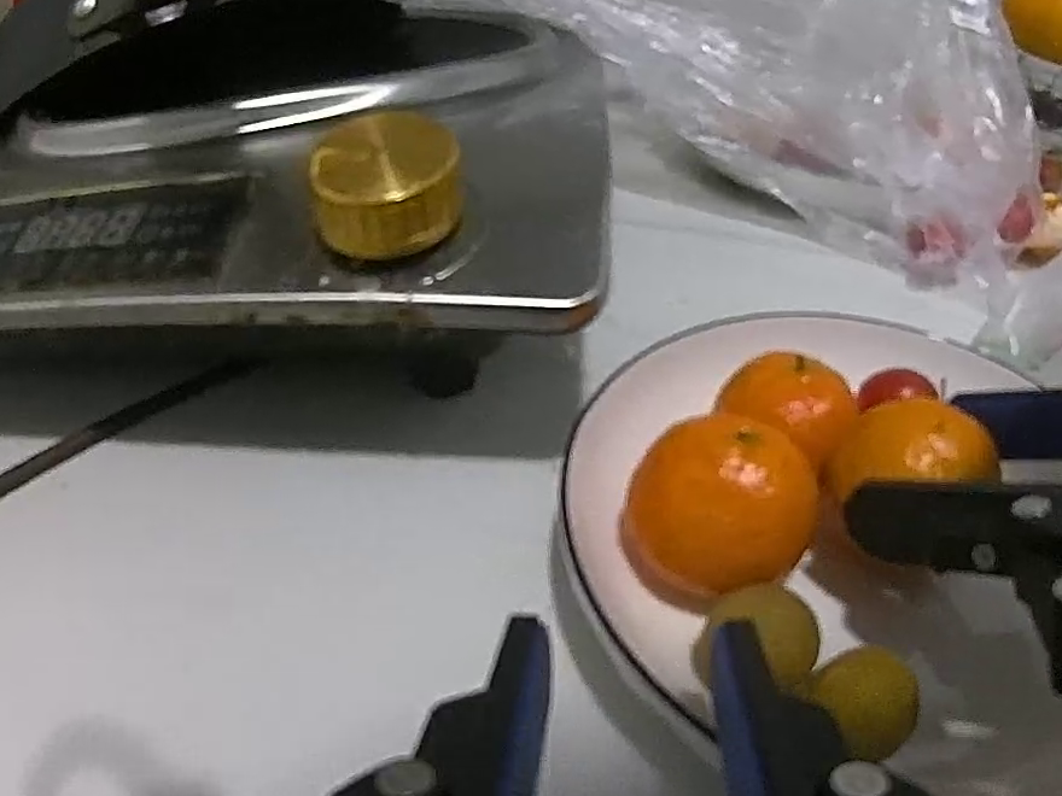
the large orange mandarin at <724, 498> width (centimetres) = 4.3
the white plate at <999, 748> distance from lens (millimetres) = 145
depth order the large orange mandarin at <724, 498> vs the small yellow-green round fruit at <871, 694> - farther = large orange mandarin
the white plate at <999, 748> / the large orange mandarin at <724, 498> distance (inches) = 3.5
